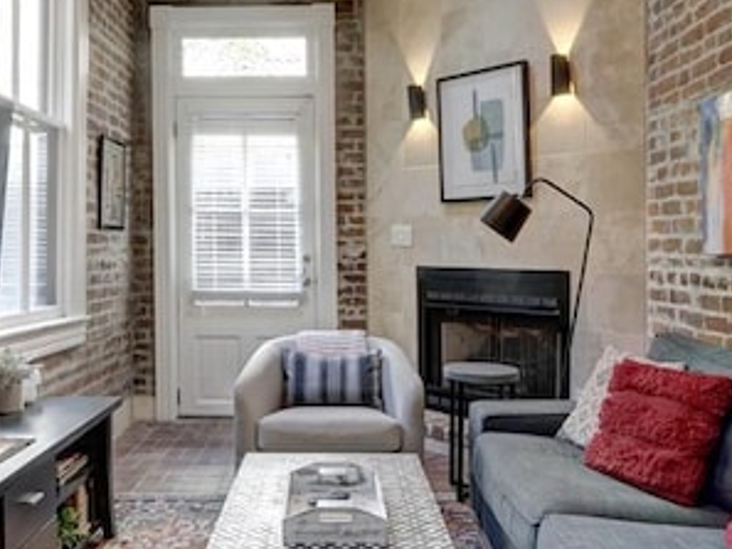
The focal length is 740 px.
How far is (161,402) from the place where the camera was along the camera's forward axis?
4.95 meters

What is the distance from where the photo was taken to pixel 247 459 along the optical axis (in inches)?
106

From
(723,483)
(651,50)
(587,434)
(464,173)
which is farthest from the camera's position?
(464,173)

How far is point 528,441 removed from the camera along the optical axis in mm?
2823

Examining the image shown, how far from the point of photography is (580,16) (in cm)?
371

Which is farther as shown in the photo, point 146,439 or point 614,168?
point 146,439

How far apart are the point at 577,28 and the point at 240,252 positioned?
2.52m

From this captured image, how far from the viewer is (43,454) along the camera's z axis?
7.74ft

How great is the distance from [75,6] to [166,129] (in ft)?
3.78

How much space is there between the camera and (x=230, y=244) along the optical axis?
4.93 metres

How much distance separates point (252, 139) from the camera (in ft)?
16.1

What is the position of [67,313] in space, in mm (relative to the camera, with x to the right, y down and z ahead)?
(-1525, 193, 3797)

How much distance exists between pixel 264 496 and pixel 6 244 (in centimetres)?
180

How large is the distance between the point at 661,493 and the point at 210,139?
3609mm

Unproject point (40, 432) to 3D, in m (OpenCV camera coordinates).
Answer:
(-1.12, 0.54, 2.59)

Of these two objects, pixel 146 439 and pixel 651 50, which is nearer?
pixel 651 50

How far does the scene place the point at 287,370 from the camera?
145 inches

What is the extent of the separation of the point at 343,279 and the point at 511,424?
210 cm

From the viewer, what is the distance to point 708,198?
113 inches

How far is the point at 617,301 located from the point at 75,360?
9.15 ft

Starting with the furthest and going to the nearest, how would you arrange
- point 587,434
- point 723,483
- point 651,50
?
point 651,50, point 587,434, point 723,483

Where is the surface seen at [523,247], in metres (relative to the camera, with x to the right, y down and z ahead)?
(0.84, -0.15, 3.97)

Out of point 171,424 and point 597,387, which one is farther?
point 171,424
